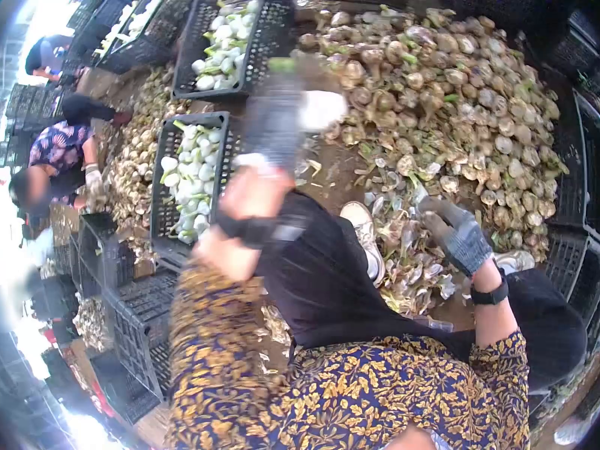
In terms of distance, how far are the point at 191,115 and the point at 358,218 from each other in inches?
22.22

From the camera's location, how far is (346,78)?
1.777ft

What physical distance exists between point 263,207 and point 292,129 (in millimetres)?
79

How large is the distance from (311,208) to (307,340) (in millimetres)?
227

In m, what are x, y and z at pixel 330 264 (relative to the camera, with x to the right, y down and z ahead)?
(0.045, 0.058, 0.337)

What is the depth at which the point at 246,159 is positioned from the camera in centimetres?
19.2

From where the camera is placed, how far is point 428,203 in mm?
296

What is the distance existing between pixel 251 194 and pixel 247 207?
0.045 feet

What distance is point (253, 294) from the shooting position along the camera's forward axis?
0.882 feet

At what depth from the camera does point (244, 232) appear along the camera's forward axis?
0.730 ft

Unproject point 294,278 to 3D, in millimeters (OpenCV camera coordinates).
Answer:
(-8, 79, 338)

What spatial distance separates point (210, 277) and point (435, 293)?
66.0 cm

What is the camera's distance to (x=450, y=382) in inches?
6.87

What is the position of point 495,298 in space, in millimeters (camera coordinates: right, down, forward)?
(252, 95, 205)

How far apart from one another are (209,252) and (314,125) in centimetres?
16.5

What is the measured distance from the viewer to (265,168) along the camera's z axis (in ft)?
0.643

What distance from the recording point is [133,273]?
109.1 centimetres

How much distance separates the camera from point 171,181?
640 millimetres
